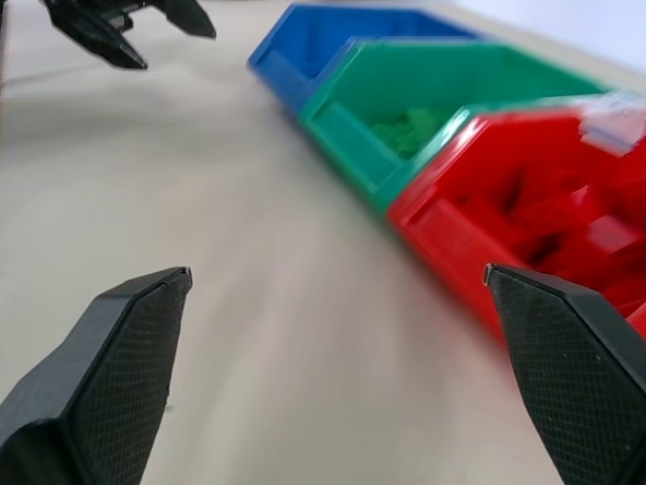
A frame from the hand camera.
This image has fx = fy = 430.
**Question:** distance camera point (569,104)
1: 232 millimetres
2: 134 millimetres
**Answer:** 1: 232 millimetres

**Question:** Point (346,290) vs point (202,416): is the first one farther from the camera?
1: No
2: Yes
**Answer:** 2: Yes

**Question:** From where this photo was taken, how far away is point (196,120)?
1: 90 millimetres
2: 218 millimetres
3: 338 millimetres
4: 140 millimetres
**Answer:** 3: 338 millimetres

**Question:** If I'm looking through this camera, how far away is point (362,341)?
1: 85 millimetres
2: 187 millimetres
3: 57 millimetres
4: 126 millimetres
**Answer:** 2: 187 millimetres

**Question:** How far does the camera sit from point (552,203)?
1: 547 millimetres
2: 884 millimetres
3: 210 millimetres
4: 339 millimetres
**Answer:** 3: 210 millimetres

